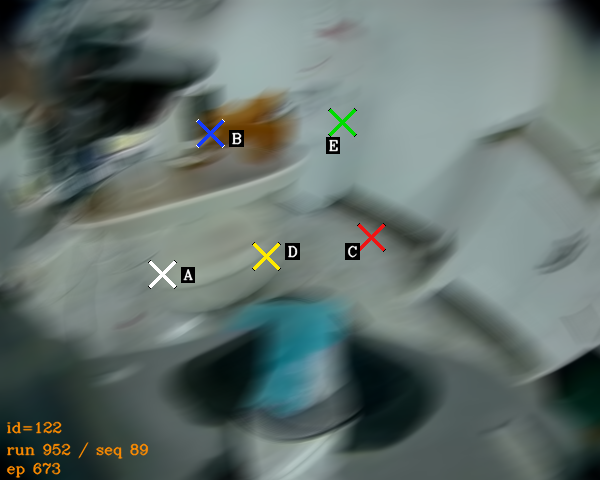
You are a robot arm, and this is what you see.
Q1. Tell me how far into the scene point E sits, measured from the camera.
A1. 32.0 in

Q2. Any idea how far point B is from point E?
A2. 35.0 in

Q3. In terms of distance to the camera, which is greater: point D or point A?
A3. Point D

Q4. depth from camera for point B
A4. 36.6 in

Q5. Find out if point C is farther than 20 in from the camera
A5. Yes

